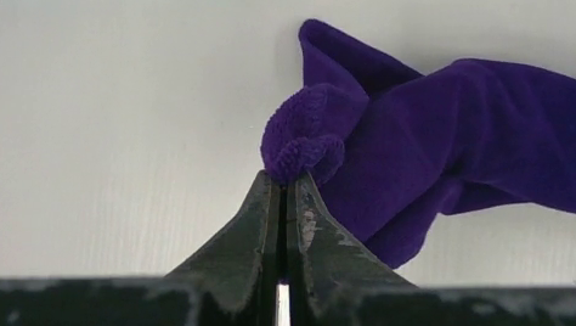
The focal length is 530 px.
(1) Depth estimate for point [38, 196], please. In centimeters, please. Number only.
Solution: 40.3
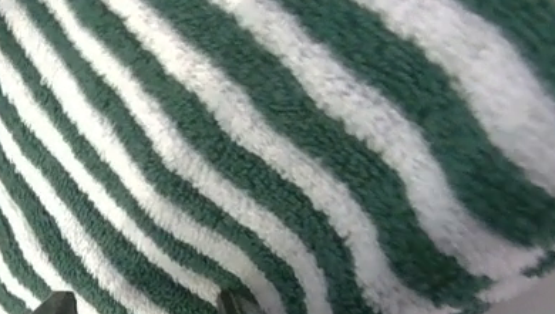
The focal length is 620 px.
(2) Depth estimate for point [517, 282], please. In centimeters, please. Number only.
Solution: 11.4
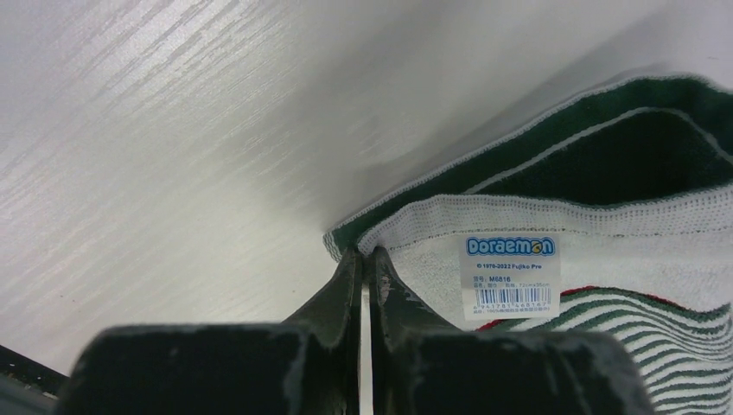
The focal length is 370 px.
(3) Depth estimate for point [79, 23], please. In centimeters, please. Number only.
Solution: 10.5
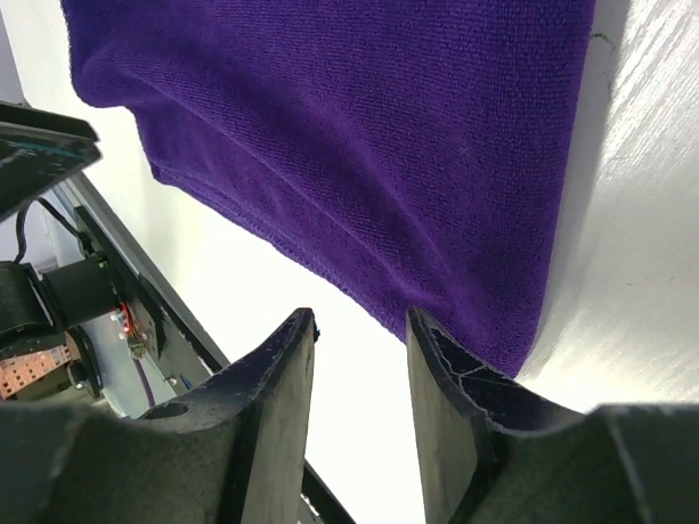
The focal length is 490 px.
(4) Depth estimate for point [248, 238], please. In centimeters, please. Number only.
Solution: 29.5
